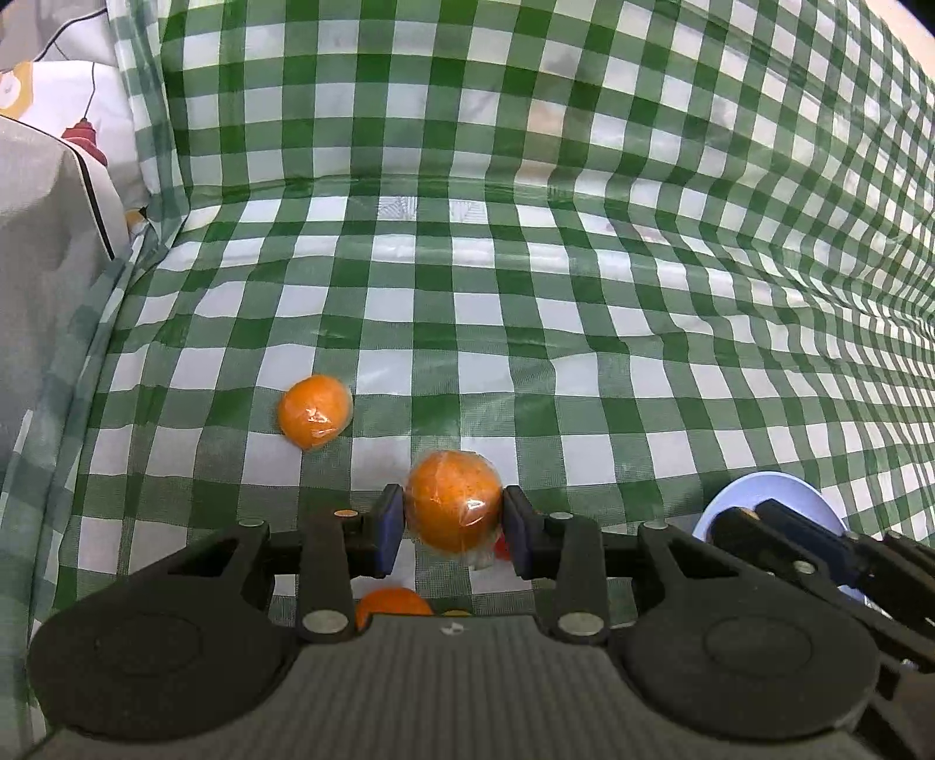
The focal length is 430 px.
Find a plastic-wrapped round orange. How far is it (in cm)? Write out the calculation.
Position in the image: (453, 489)
Opposite edges: (453, 451), (453, 553)
Size in pixels = 553 − 451 = 102 px
Actual size ≈ 3.4 cm
Distance = focal length × actual size ÷ size in pixels = 430 × 3.4 ÷ 102 = 14.3 cm
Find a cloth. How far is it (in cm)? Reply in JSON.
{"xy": [624, 252], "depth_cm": 34.5}
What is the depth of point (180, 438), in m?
0.206
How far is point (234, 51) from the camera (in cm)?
23.0
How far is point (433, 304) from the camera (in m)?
0.291
